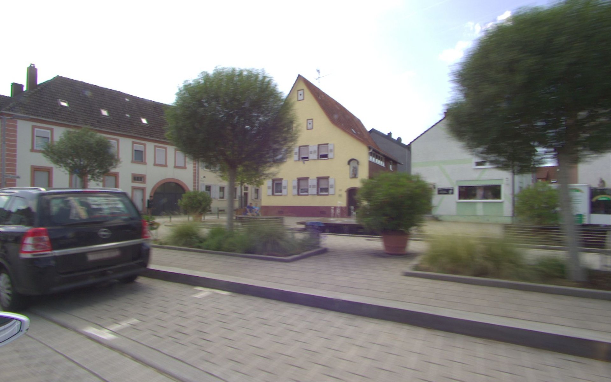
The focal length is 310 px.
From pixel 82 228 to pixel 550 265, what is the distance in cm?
727

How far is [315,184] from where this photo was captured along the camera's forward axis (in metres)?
28.1

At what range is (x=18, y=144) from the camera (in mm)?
21843

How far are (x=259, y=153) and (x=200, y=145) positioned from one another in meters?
1.73

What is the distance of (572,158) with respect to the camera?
5.59 metres

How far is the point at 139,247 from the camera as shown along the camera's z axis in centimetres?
485

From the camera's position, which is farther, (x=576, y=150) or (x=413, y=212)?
(x=413, y=212)

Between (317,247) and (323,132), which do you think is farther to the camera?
(323,132)

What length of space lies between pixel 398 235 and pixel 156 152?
2776 centimetres

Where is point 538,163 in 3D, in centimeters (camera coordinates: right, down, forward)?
(420, -58, 565)

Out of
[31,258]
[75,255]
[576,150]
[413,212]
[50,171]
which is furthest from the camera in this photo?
[50,171]

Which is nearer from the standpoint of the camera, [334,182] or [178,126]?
[178,126]

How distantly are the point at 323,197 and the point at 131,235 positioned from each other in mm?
23344

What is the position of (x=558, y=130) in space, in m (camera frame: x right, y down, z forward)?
(4.09, -1.02, 5.05)

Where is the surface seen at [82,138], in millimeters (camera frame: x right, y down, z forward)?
(-8036, -2031, 11252)

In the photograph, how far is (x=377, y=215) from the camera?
300 inches

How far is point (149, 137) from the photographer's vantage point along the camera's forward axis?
28.6 m

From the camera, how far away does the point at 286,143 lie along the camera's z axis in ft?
26.8

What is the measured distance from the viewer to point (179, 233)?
8721 millimetres

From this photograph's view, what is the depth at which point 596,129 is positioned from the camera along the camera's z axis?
4.74 meters

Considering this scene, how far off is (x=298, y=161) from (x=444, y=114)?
78.0 ft

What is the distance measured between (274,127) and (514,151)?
5.08 meters

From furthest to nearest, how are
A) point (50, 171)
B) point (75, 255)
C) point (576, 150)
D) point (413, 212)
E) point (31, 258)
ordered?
point (50, 171), point (413, 212), point (576, 150), point (75, 255), point (31, 258)
